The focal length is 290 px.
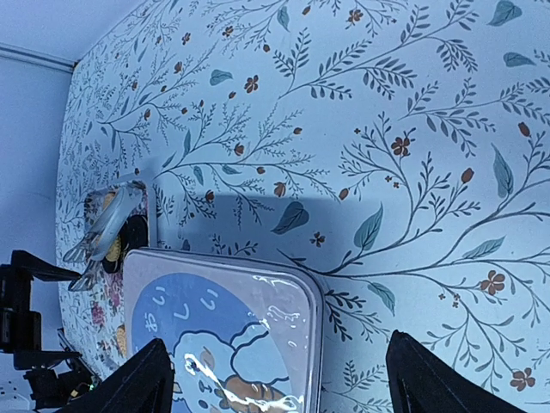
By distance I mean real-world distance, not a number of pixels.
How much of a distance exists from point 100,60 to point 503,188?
2.122 feet

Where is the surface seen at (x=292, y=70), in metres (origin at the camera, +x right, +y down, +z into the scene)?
(0.014, -0.109, 0.224)

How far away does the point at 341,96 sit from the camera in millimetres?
200

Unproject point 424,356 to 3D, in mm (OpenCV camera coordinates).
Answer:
(44, 45, 72)

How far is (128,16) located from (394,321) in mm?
602

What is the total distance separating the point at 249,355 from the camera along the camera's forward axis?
0.534 ft

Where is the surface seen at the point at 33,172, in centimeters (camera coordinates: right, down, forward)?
(-62.5, -8.3, 57.5)

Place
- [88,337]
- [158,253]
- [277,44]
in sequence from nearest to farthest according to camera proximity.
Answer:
[158,253] < [277,44] < [88,337]

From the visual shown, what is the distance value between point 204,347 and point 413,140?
0.195 m

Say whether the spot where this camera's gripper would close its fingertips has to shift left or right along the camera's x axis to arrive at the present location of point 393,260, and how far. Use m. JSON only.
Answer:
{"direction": "right", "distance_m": 0.075}

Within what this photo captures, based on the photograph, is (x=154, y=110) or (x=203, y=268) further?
(x=154, y=110)

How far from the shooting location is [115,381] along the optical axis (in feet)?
0.204

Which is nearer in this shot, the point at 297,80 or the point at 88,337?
the point at 297,80

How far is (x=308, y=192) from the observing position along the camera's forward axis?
214 mm

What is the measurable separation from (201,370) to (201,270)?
73mm

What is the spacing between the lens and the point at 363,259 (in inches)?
7.47

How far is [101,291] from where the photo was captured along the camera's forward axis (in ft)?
1.324

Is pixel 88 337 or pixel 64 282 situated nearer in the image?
pixel 88 337

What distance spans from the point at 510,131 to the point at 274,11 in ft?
0.731

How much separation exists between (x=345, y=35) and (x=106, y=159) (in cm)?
38.5

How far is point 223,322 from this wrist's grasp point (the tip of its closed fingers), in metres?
0.091

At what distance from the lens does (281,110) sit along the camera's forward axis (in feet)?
0.750

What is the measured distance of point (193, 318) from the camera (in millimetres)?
186

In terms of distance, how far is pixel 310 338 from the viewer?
14.8 cm

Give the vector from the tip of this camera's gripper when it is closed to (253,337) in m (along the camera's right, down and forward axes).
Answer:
(-0.015, 0.027, 0.070)

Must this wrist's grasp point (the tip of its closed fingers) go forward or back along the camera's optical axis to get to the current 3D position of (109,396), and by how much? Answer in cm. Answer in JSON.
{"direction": "back", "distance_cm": 3.8}

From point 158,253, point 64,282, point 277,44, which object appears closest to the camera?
point 158,253
